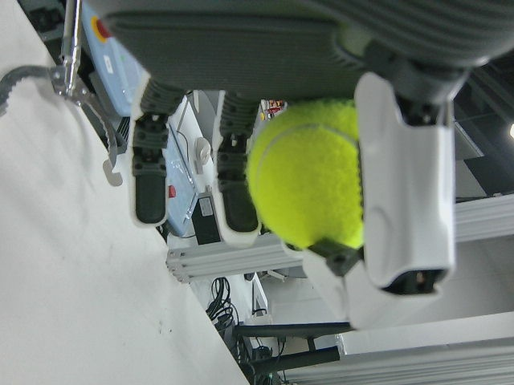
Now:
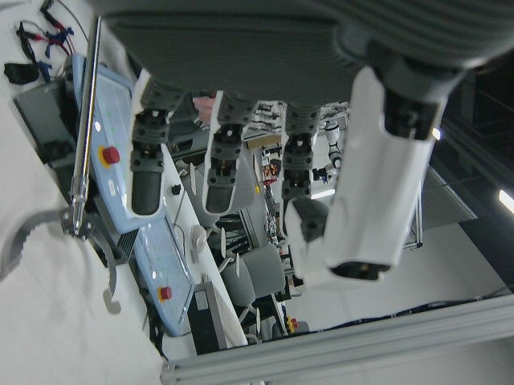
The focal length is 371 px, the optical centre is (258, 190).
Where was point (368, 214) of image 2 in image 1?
moved
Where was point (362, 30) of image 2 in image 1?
on the gripper
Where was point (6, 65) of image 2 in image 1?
out of view
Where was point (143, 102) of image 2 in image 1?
on the gripper
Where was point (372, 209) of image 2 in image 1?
moved
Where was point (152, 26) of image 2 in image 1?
on the gripper
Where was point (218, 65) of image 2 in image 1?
on the gripper
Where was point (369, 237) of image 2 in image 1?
moved
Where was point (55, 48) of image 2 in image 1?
out of view
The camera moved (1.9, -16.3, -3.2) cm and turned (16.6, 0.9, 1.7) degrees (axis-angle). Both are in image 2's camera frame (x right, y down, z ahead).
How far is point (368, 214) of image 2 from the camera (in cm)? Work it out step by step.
Match in image 1: it moved, so can't triangulate
Depth ~ 8.5 cm
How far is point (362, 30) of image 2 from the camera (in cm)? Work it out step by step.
Match in image 1: it moves with the camera, so can't triangulate
Depth ~ 6.3 cm
